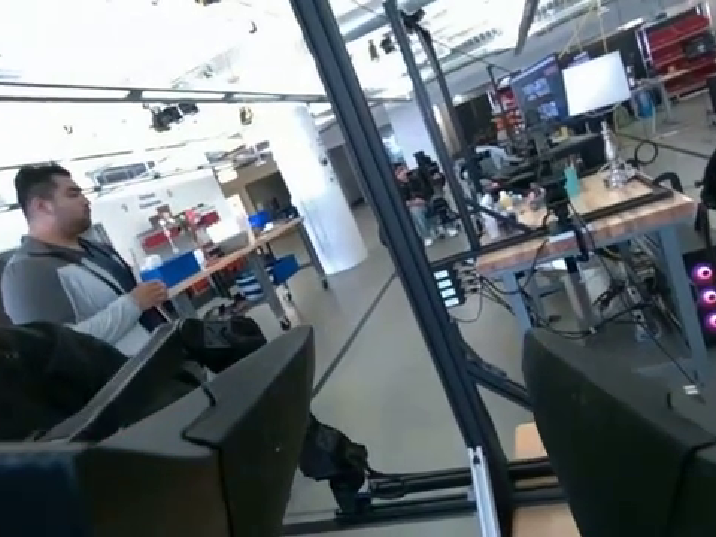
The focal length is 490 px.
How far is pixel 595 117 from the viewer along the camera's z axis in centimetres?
218.1

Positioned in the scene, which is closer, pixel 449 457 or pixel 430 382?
pixel 449 457

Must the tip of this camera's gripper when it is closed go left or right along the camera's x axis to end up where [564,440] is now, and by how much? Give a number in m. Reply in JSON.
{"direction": "right", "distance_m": 0.023}

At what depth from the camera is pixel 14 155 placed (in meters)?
4.496

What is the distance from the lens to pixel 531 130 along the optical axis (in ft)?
9.034

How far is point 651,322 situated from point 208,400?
2.421 meters

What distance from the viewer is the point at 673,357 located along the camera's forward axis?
5.934 feet

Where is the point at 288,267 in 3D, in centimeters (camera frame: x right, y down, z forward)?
(-79.4, -1.1, 564.7)

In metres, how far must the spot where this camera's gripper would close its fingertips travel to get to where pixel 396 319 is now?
4.086

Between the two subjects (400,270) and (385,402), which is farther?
(385,402)

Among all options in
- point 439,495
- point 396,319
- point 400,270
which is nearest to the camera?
point 400,270

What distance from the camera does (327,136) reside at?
18.637 ft

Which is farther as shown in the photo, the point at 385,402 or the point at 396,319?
the point at 396,319

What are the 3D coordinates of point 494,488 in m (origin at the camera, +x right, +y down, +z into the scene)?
(0.189, 0.304, 0.662)

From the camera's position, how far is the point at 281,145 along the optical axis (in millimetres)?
5627

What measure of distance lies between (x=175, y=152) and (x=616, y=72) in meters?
4.516

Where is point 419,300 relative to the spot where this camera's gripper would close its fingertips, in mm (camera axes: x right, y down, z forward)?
(65, 24, 517)

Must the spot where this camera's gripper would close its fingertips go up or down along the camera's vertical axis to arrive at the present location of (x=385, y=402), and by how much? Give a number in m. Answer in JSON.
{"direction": "down", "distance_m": 0.777}

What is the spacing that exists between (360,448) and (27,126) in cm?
500.1

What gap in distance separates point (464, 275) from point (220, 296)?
3.608 meters

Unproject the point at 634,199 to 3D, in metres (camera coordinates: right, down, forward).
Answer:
(1.079, -0.271, 1.834)

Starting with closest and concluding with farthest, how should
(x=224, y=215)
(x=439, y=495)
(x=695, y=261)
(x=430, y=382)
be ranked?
(x=439, y=495) → (x=695, y=261) → (x=430, y=382) → (x=224, y=215)

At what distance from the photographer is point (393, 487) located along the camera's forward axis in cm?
79.5

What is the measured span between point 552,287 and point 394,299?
5.997 ft

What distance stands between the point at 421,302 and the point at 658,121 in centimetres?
664.5

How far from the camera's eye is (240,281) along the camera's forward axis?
5237mm

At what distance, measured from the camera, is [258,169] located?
5.660 metres
